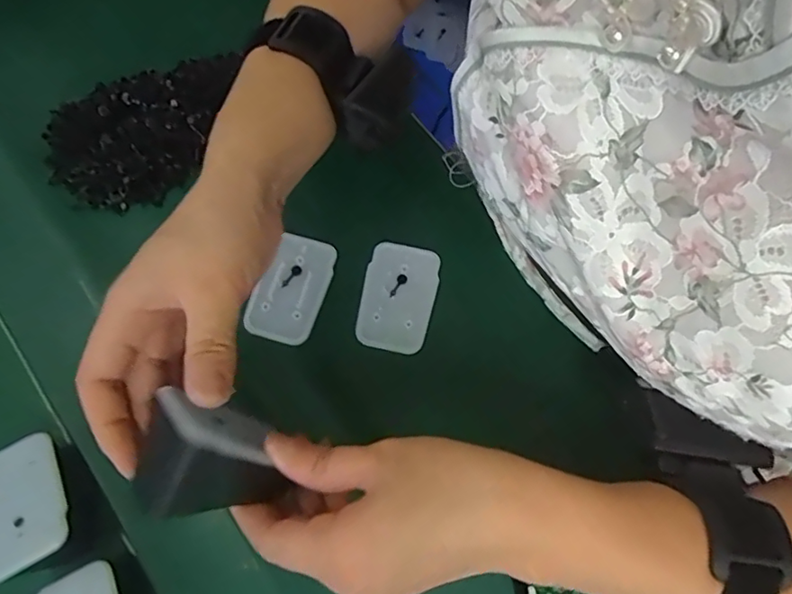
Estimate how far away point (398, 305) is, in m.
0.344
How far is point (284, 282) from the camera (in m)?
0.342
